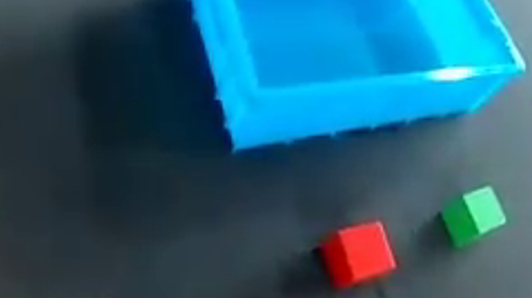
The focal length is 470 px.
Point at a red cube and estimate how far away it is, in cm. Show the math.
Location: (355, 252)
Edge pixels: (327, 264), (388, 244)
Span in the image = sqrt((388 - 327)^2 + (264 - 244)^2) = 64 px
Actual span ≈ 3.8 cm
Depth = focal length * actual span / span in the image = 470 * 3.8 / 64 = 27.9 cm
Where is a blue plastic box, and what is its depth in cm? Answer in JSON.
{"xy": [339, 23], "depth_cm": 38.2}
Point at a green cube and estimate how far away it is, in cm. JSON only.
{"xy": [477, 212], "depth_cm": 29.6}
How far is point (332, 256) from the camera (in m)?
0.274
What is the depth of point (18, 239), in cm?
23.9
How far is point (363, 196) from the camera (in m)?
0.313
